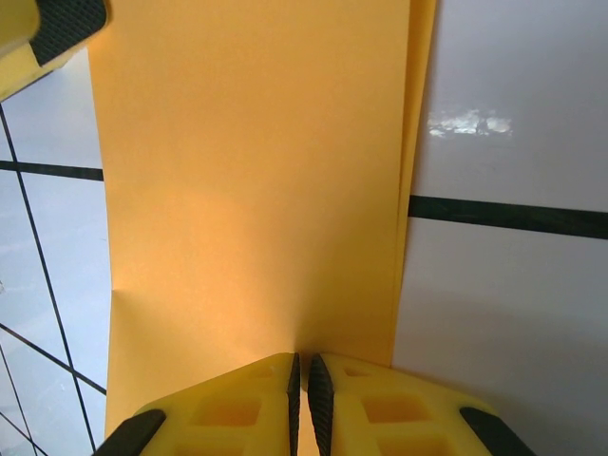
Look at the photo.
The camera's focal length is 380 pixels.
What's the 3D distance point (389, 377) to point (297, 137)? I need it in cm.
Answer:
5.1 cm
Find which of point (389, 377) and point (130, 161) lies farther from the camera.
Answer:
point (130, 161)
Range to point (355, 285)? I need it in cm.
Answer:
7.7 cm
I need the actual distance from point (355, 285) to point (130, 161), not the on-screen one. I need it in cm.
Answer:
7.3 cm
